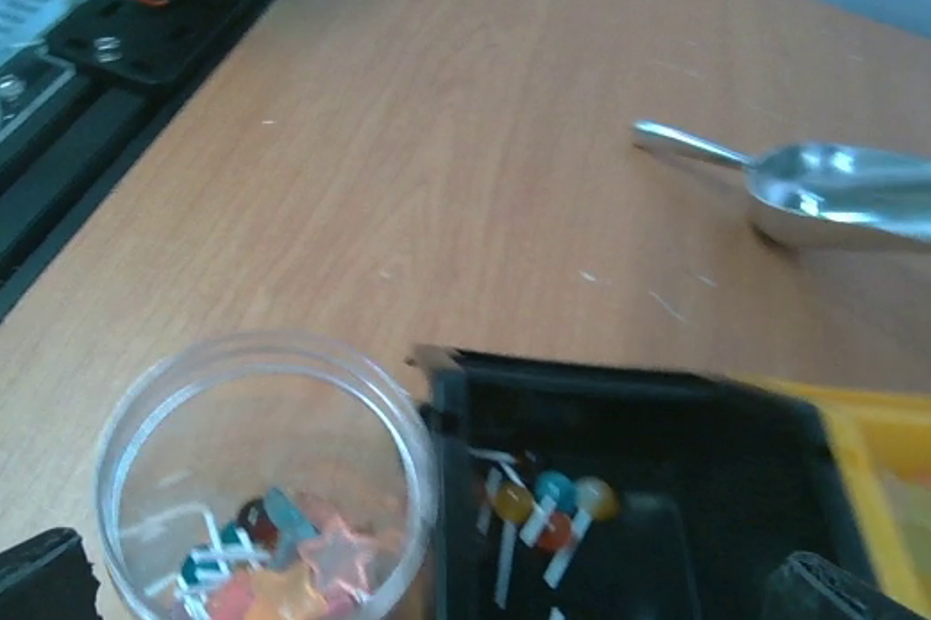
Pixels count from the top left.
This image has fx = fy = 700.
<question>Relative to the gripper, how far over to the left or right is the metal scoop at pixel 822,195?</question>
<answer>19.6 centimeters to the right</answer>
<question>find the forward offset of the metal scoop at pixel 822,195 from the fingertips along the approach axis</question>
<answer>28.4 centimeters</answer>
